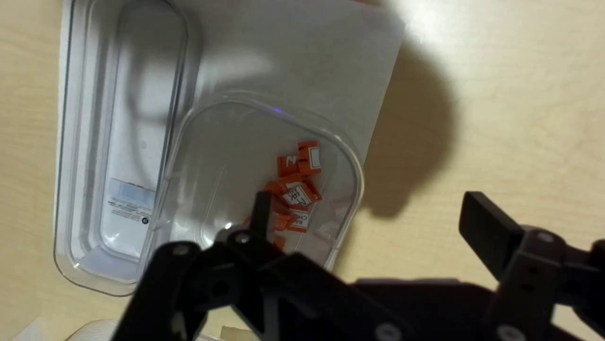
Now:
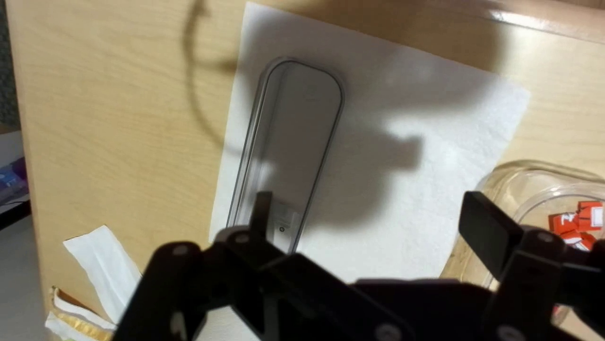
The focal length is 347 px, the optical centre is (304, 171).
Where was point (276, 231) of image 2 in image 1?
[138, 223]
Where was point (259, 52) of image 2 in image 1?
out of view
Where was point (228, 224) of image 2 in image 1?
[76, 224]
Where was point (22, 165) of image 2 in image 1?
out of view
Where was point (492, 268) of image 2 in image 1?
on the gripper
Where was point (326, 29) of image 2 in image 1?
out of view
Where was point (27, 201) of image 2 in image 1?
out of view
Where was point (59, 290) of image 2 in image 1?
out of view
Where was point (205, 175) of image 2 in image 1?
[39, 161]
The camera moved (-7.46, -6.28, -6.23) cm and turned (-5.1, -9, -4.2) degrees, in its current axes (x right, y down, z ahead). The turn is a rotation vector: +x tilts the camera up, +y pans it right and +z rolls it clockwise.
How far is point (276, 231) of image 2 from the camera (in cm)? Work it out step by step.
Match in image 1: (138, 223)
Lens distortion: small
With the camera's turn undone = (138, 223) rotated by (5.1, 9, 4.2) degrees = (200, 180)
Parallax in x = 200 − 276 = -76 px
Pixels from centre = 200 − 304 = -104 px
Depth = (focal length × move right − pixels from centre × move ahead) / parallax = (347 × (-7.46) − (-104) × (-6.23)) / (-76) = (-2588.62 − 647.92) / (-76) = -3236.54 / (-76) = 42.6 cm
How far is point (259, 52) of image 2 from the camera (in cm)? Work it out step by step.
Match in image 1: out of view, so can't triangulate
Depth ≈ 36.2 cm
